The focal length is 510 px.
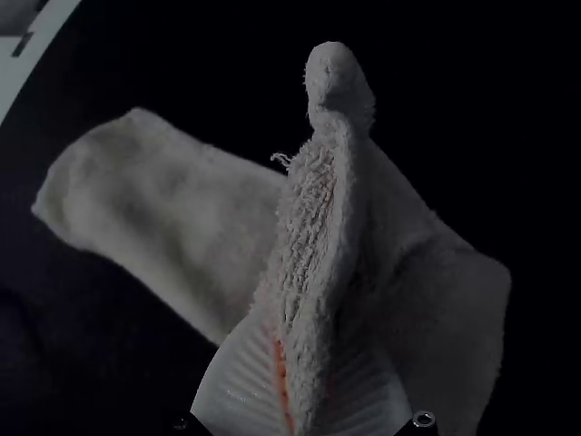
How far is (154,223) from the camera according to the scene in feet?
0.968

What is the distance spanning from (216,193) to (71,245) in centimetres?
14.6

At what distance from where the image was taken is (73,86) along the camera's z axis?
440mm

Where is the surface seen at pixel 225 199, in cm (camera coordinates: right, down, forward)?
(-4.1, -1.6, 28.9)

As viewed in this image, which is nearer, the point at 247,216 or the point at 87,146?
the point at 247,216

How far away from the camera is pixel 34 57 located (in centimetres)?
56.8

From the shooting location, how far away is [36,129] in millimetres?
449

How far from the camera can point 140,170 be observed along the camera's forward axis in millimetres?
316

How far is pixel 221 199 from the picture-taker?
29.0 centimetres

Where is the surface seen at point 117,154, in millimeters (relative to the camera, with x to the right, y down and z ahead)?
(-124, -50, 323)

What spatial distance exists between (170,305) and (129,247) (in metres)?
0.048

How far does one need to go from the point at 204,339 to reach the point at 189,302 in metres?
0.022

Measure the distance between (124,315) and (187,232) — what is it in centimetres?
7.3

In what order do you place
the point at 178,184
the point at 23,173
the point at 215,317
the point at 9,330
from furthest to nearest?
1. the point at 23,173
2. the point at 9,330
3. the point at 178,184
4. the point at 215,317

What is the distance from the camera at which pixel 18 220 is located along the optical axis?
407 millimetres

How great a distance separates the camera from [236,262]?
0.887 ft

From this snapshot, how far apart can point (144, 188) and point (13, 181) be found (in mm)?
237

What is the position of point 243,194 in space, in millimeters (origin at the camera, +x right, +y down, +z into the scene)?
(-30, -18, 285)

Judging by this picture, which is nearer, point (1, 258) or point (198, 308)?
point (198, 308)

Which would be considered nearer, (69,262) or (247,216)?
(247,216)

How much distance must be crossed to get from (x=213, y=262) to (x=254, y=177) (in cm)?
5.3

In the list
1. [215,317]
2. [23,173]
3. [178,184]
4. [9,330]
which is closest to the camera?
[215,317]

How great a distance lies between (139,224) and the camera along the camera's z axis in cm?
29.6
